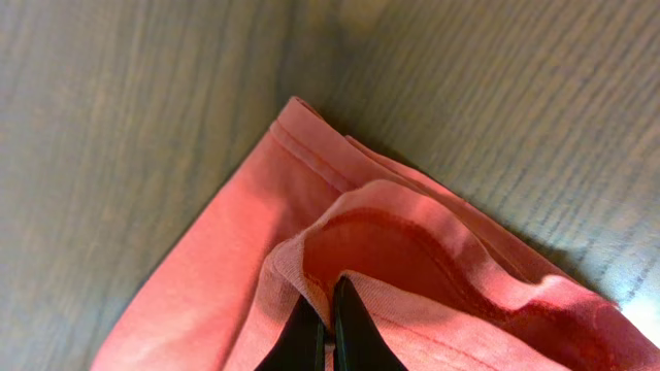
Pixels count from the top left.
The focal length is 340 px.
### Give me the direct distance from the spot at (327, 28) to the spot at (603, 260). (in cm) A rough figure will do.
Around 14 cm.

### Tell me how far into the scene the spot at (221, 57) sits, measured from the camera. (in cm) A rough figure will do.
Around 16 cm.

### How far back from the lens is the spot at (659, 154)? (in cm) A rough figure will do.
Around 11 cm.

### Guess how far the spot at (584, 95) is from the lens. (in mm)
Around 117 mm.

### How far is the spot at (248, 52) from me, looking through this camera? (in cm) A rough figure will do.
Around 16 cm.

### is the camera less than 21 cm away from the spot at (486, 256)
Yes.

